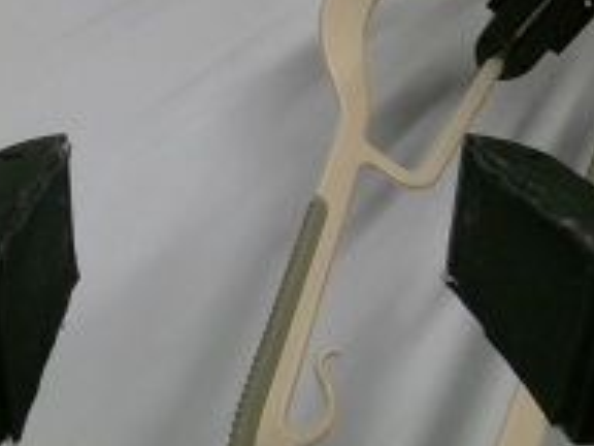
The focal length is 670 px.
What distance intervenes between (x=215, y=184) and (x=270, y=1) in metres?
0.126

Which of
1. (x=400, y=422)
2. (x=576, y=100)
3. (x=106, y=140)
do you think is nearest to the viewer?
(x=400, y=422)

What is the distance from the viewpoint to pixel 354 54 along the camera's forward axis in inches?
9.32

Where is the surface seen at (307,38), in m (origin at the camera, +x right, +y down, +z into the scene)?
(0.005, -0.091, 0.331)

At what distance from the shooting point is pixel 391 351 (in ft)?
0.786

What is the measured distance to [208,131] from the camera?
287 mm

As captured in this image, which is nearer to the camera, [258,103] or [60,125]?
[60,125]

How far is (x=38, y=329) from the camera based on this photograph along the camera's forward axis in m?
0.087

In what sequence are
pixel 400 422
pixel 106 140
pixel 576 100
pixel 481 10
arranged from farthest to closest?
1. pixel 481 10
2. pixel 576 100
3. pixel 106 140
4. pixel 400 422

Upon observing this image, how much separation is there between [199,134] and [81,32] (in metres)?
0.088

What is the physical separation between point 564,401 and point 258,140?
0.709 ft

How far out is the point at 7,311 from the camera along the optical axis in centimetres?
7.5

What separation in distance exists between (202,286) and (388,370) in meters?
0.070

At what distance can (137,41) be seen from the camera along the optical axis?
315mm

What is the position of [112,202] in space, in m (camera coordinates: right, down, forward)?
(-0.073, -0.008, 0.259)

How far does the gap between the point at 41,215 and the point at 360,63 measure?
6.64 inches

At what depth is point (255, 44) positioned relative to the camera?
324 mm

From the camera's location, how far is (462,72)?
33.2cm

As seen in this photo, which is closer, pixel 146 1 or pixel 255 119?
pixel 255 119

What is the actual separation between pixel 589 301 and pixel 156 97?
0.802ft

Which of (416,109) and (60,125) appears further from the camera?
(416,109)

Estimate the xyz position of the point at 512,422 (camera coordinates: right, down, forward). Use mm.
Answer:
(68, 63, 226)

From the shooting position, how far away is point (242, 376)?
225 millimetres
